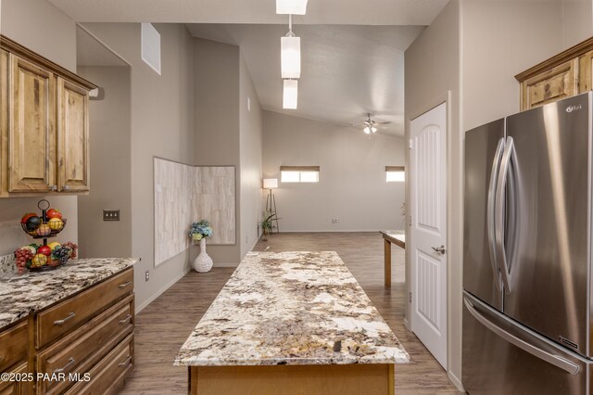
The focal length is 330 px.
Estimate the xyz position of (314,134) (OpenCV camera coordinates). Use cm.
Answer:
(57, -196, 1037)

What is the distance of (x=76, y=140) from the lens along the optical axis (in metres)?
2.15

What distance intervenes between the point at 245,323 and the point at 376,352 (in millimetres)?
487

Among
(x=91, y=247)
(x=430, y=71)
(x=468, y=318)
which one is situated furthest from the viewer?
(x=91, y=247)

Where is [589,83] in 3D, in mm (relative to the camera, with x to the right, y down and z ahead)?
(1423, -551, 1603)

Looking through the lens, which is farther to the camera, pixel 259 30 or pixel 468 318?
pixel 259 30

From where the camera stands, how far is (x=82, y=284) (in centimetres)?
175

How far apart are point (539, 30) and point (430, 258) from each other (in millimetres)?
1786

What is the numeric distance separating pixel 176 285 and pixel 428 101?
158 inches

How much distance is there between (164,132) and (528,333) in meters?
4.35

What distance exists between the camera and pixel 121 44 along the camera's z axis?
3.41m

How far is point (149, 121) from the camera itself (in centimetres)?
398

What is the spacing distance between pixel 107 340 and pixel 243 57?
5323 mm

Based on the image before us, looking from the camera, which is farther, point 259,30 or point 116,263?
point 259,30

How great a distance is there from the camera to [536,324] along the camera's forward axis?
4.99 feet

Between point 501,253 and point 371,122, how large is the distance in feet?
24.2

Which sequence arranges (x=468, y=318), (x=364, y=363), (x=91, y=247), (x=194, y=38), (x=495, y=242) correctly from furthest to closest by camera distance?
(x=194, y=38) → (x=91, y=247) → (x=468, y=318) → (x=495, y=242) → (x=364, y=363)

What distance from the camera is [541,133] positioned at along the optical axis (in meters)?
1.51

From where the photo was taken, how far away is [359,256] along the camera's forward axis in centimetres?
678

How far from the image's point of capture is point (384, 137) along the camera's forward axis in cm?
1053

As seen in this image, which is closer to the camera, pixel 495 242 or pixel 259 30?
pixel 495 242

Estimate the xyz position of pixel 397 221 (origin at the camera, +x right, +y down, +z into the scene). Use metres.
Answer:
(3.21, 0.76, 10.55)

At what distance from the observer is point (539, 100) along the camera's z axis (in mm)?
1987
